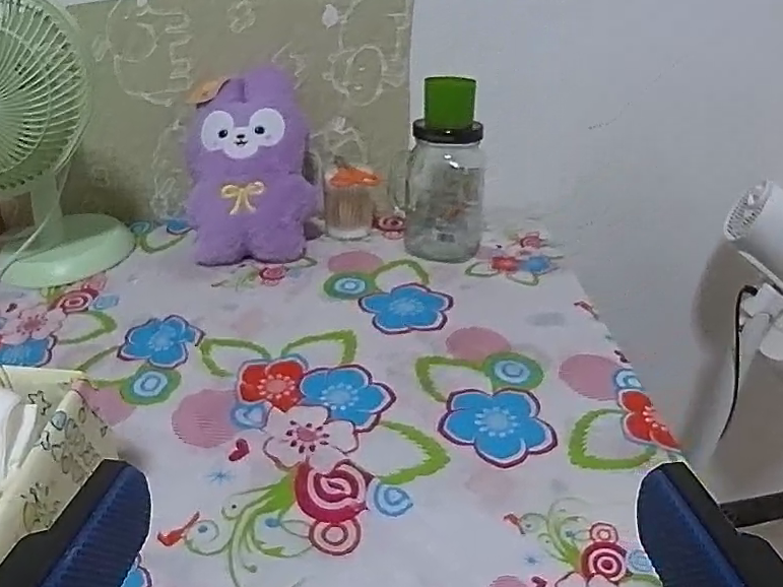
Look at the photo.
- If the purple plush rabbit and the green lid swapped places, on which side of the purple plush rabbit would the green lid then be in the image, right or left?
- left
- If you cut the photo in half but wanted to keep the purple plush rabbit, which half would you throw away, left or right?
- right
